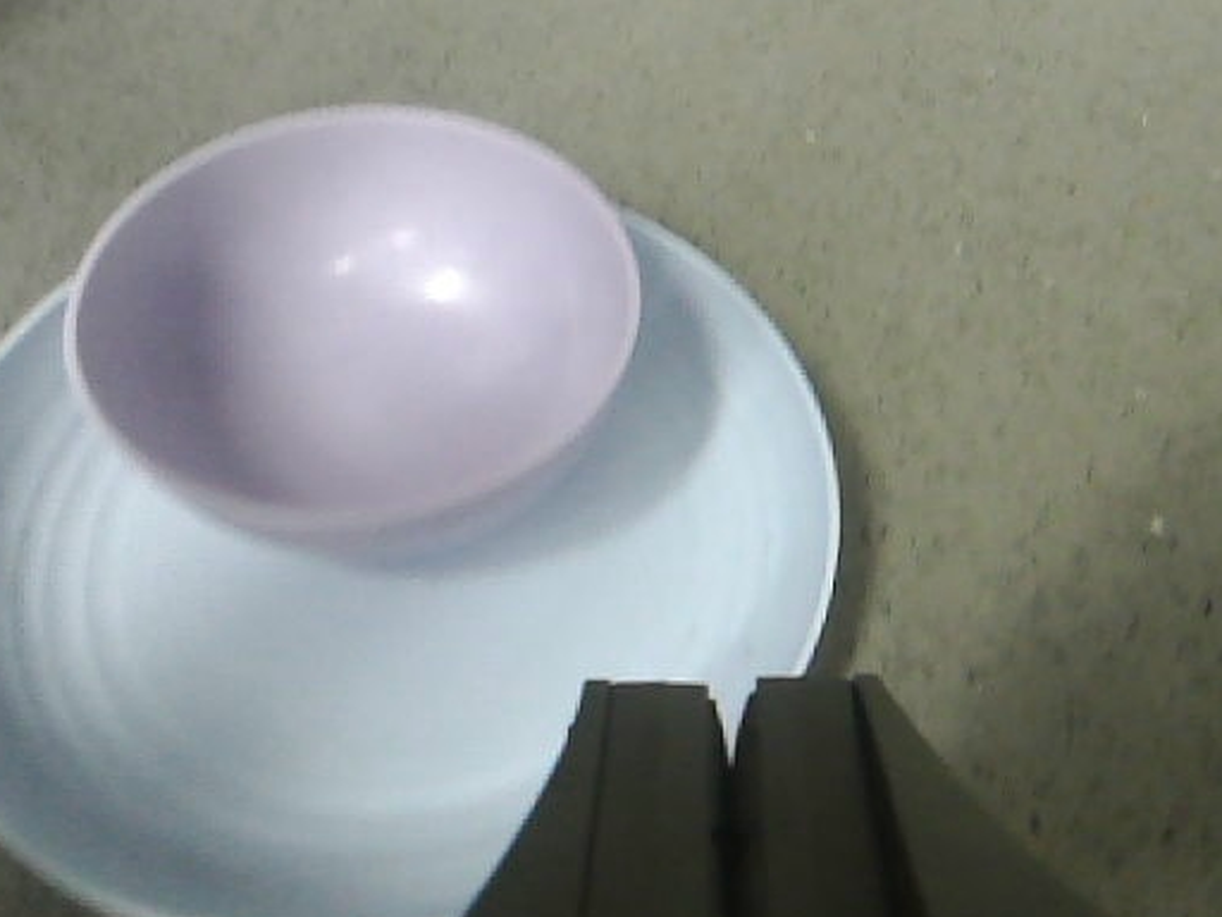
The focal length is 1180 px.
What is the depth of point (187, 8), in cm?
42.4
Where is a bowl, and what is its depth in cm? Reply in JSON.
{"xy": [356, 321], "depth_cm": 34.5}
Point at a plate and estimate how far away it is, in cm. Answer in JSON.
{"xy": [261, 751], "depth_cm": 28.0}
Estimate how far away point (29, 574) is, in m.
0.291
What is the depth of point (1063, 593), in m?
0.334
